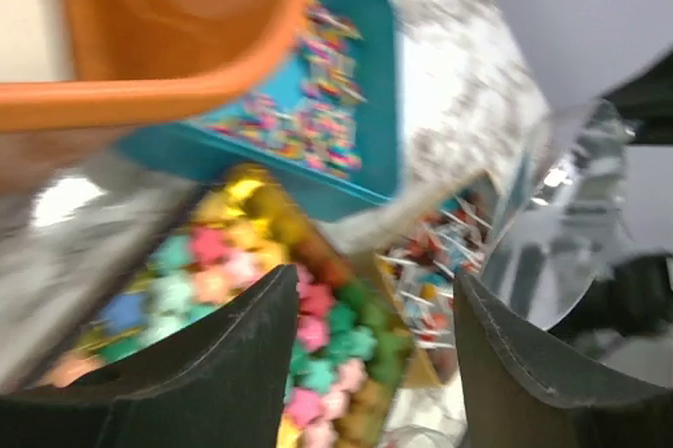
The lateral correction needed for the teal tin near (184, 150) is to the left.
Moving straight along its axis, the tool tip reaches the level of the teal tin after 12.6 cm.
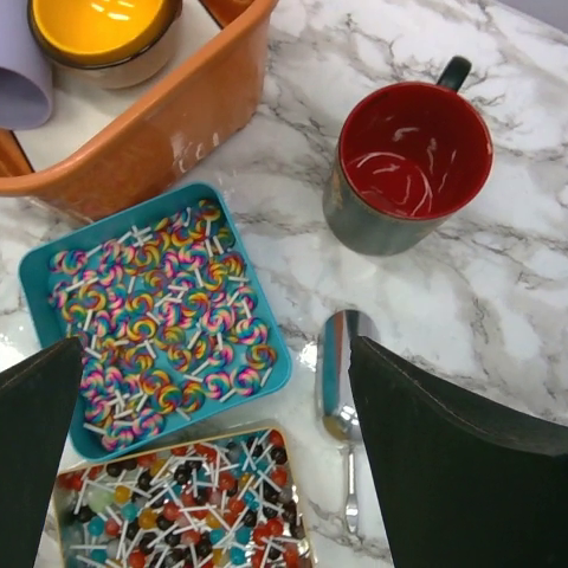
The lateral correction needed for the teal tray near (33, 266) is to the left.
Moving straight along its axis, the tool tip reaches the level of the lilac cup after 33.5 cm.
